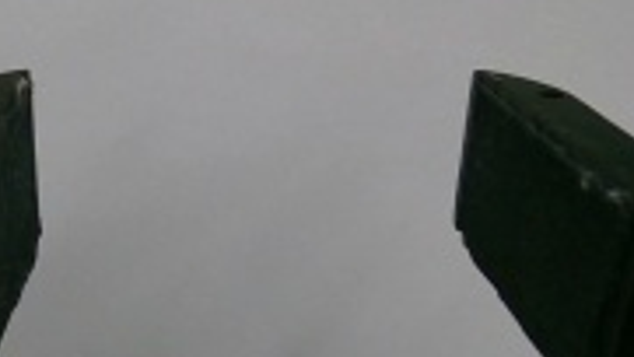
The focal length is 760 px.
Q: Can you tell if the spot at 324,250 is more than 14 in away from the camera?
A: No.
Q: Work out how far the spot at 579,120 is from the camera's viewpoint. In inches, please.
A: 3.8 in, roughly.
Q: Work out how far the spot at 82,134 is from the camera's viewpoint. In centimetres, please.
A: That's 18.2 cm.
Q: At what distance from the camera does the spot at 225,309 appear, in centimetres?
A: 16.7 cm.
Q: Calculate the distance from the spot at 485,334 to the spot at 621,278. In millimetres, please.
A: Best guess: 101 mm.
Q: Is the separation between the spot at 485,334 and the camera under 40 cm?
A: Yes.
